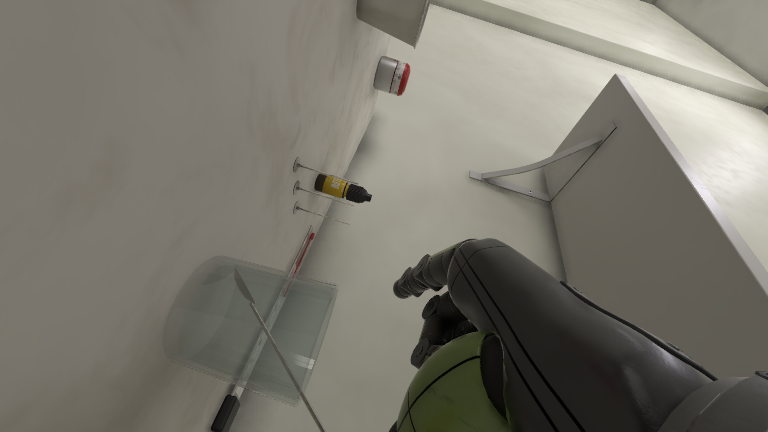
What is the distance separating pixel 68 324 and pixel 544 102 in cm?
121.0

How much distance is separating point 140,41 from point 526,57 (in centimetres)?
149.7

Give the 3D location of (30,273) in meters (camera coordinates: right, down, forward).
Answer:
(-0.098, 0.016, 0.088)

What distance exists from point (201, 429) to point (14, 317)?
0.768ft

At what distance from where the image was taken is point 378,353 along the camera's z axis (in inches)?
16.39

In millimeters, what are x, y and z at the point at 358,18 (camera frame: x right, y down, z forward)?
(-28, -216, 348)

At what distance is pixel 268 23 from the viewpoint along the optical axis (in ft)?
0.561

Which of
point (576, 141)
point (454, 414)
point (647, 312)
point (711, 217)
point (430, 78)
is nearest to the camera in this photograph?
point (454, 414)

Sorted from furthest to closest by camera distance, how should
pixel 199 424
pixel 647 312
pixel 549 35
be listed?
pixel 549 35
pixel 647 312
pixel 199 424

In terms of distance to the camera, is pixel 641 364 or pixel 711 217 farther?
pixel 711 217

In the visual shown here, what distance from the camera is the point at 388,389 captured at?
1.283 ft

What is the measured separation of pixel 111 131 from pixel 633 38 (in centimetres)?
220.6

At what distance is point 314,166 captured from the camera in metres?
0.364

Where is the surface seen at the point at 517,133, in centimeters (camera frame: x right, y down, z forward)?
(36.7, -22.7, 87.7)

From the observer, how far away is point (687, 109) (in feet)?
4.309

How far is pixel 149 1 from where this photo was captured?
0.323 ft

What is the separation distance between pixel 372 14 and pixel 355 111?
0.637 ft

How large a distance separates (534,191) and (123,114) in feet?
2.428

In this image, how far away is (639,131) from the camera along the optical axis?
0.500m

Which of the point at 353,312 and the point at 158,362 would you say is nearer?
the point at 158,362

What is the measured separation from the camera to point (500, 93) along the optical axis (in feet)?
3.356

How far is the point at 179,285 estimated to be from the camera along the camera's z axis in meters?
0.164

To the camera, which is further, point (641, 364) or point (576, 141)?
point (576, 141)
